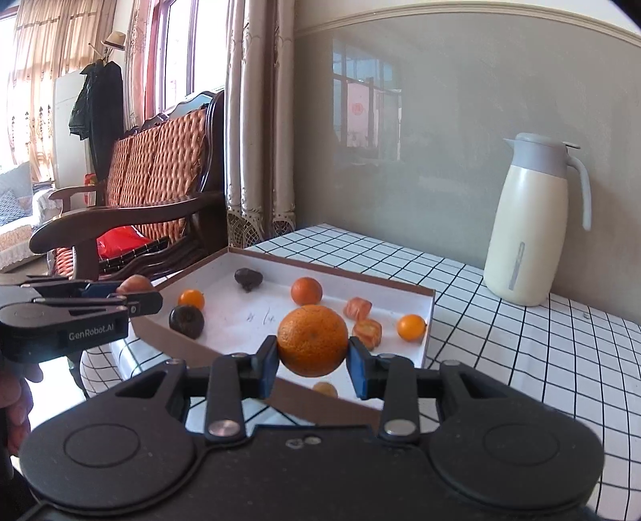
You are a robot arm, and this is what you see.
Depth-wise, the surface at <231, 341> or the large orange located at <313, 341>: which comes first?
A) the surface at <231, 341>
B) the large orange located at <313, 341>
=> B
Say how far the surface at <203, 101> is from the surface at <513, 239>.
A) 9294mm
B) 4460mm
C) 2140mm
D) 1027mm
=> D
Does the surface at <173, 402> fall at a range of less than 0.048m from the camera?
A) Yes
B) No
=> B
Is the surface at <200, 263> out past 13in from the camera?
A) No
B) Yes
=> B
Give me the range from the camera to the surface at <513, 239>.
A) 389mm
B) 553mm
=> A
